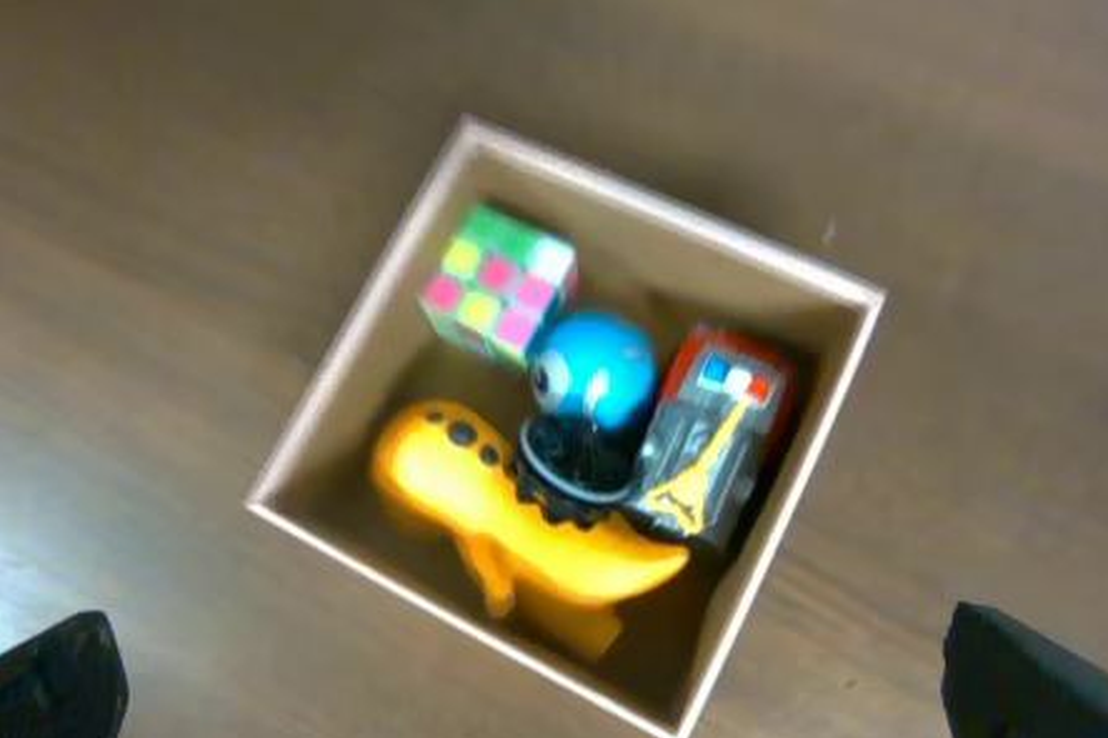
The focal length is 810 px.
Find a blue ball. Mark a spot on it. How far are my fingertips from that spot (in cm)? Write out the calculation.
Where the fingertips would meet: at (508, 658), depth: about 9.5 cm
Blue ball: at (594, 374), depth: about 36.5 cm
Ahead = object depth - fingertip depth = 36.5 - 9.5 = 27.0 cm
Right of the fingertips: about 3.8 cm
Down from the fingertips: about -2.9 cm
Total distance = sqrt(ahead^2 + right^2 + down^2) = sqrt(27.0^2 + 3.8^2 + (-2.9)^2) = 27.4 cm
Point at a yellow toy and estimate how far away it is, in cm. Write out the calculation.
Position in the image: (559, 571)
Edge pixels: (376, 447), (619, 600)
Size in the image = sqrt((619 - 376)^2 + (600 - 447)^2) = 287 px
Real size: about 12.4 cm
Distance from the camera = focal length * real size / size in the image = 810 * 12.4 / 287 = 35.0 cm
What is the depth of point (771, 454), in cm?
35.4
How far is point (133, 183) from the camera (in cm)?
48.9
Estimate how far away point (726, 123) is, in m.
0.459
